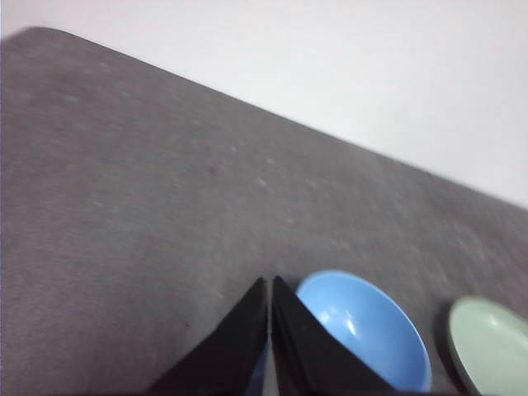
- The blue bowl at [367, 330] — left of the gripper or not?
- No
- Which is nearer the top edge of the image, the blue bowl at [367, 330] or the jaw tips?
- The jaw tips are nearer the top of the image than the blue bowl at [367, 330].
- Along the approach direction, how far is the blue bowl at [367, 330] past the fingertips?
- Around 0.205 meters to go.
